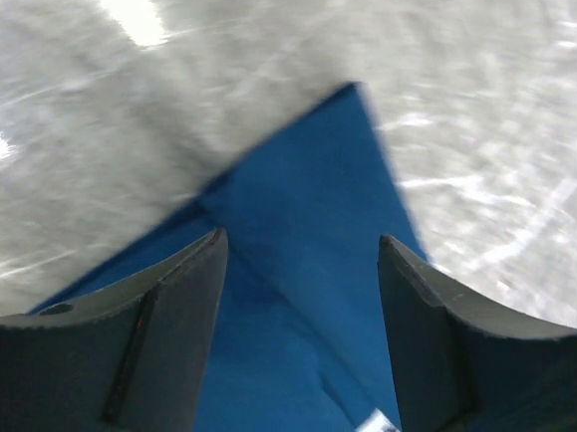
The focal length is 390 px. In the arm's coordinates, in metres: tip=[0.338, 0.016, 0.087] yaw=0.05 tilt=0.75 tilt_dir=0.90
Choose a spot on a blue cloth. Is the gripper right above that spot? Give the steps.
Blue cloth: pixel (300, 361)
Where the gripper would land: (235, 188)
Offset right in the picture ~ 0.039 m
Offset up in the picture ~ -0.137 m
Picture right, in the arm's axes = (cos(yaw), sin(yaw)) = (cos(0.05), sin(0.05)) = (0.999, 0.050)
Picture up, in the arm's axes = (-sin(yaw), cos(yaw)) = (-0.050, 0.999)
Move = offset right * picture right + offset up * picture up = 0.039 * (0.999, 0.050) + (-0.137) * (-0.050, 0.999) = (0.046, -0.135) m
Target = tip + move = (0.338, 0.016) + (0.046, -0.135) = (0.384, -0.119) m
Distance to move = sqrt(0.046**2 + (-0.135)**2) = 0.143 m
Lined up (within 0.02 m)? 0.143 >= 0.02, so no
